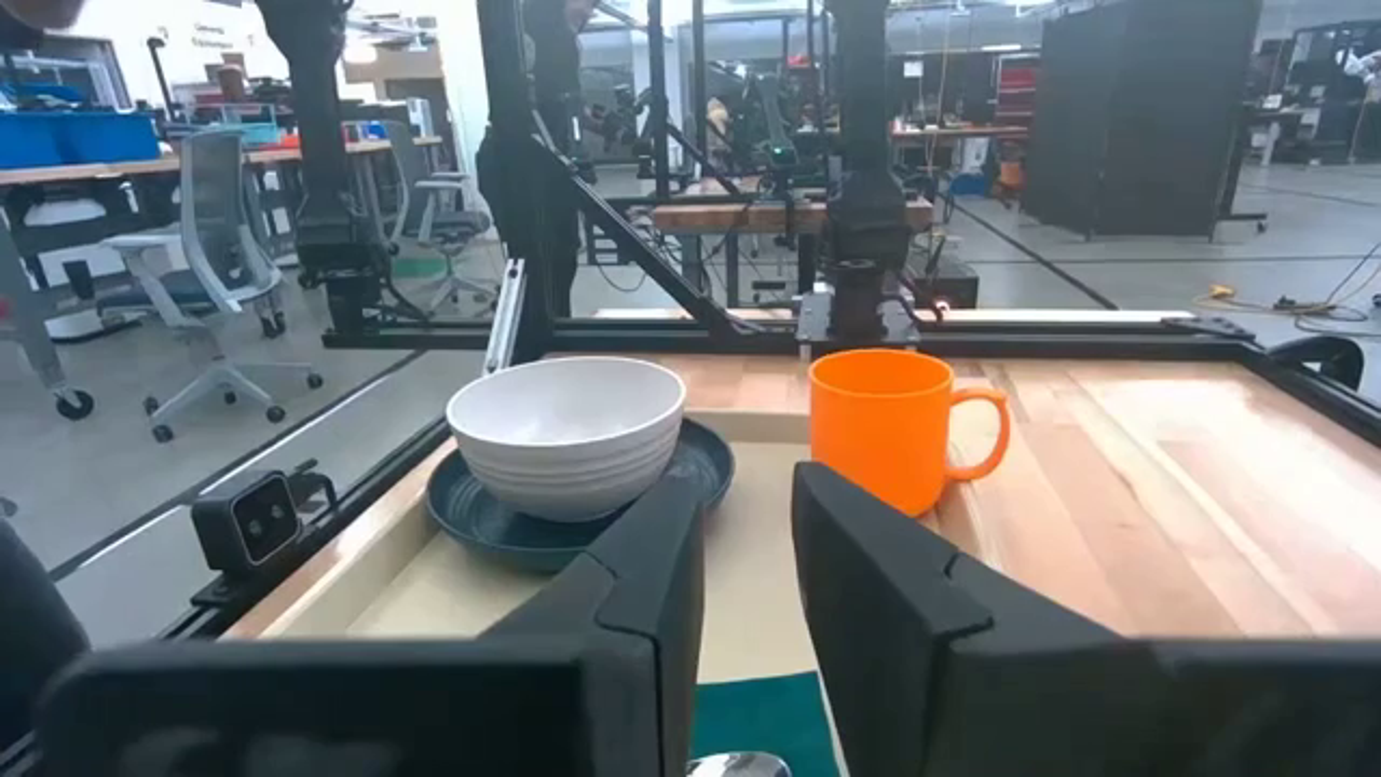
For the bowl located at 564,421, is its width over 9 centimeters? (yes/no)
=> yes
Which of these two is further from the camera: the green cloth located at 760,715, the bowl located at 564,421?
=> The bowl, it's more distant.
